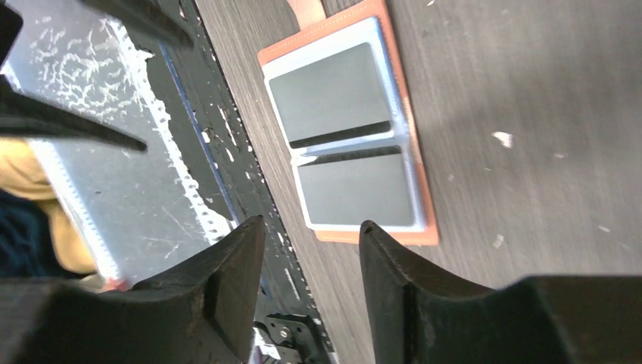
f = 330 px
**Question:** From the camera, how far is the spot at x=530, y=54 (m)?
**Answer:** Maybe 0.158 m.

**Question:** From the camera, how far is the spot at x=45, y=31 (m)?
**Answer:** Maybe 0.414 m.

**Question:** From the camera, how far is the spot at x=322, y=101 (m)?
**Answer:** Maybe 0.220 m.

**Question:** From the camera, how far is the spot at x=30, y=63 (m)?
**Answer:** Maybe 0.477 m.

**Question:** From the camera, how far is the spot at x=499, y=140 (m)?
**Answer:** Maybe 0.180 m.

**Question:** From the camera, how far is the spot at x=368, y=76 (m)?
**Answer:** Maybe 0.196 m.

